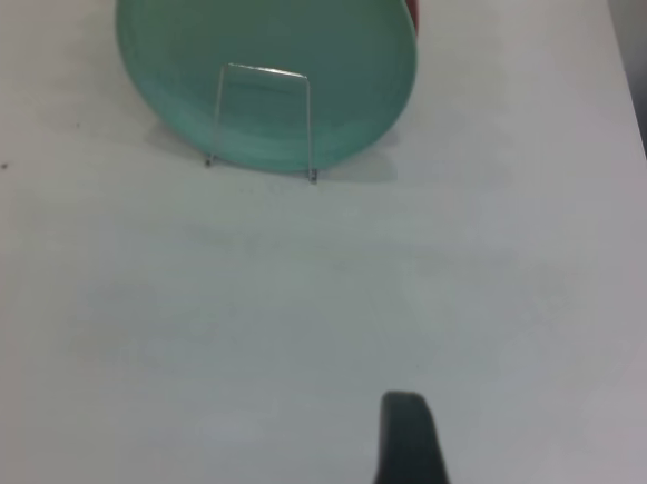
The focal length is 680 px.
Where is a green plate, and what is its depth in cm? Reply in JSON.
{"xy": [353, 47], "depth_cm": 49.5}
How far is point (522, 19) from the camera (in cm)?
65.2
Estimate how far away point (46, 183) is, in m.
0.521
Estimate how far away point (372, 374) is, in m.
0.456
